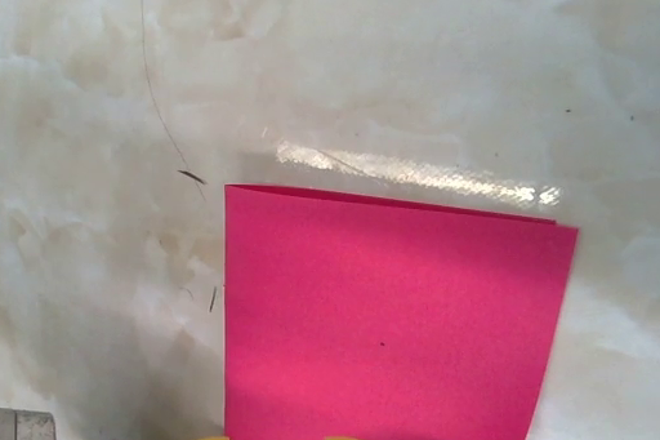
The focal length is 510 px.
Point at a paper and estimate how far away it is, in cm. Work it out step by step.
Position in the image: (391, 324)
Endpoints: (225, 328), (551, 344)
Span in pixels = √((551 - 225)² + (344 - 328)²) = 326 px
Actual span ≈ 10.0 cm
Depth = focal length · actual span / span in pixels = 510 · 10.0 / 326 = 15.6 cm
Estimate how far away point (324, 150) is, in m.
0.148
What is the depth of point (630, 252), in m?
0.114
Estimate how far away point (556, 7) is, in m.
0.113
